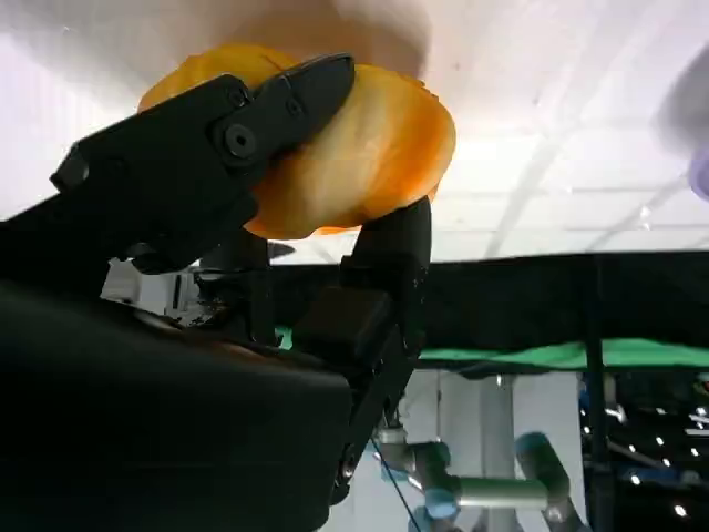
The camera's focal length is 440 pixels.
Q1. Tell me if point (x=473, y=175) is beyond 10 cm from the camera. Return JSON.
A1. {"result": true}

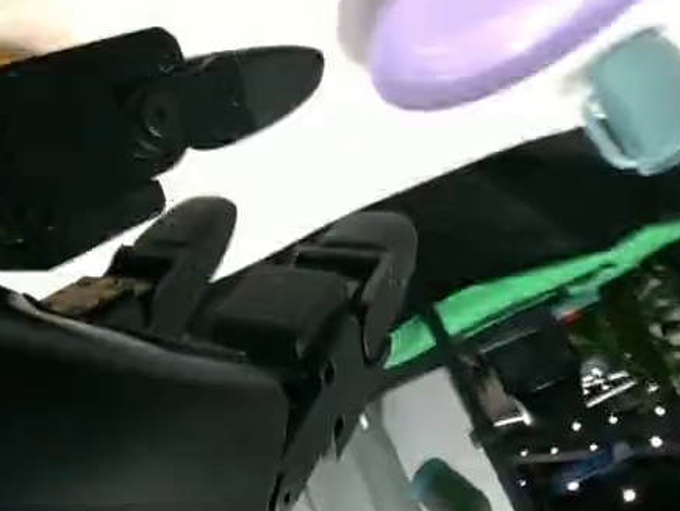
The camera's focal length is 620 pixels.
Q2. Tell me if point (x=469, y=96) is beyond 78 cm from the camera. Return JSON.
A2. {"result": false}

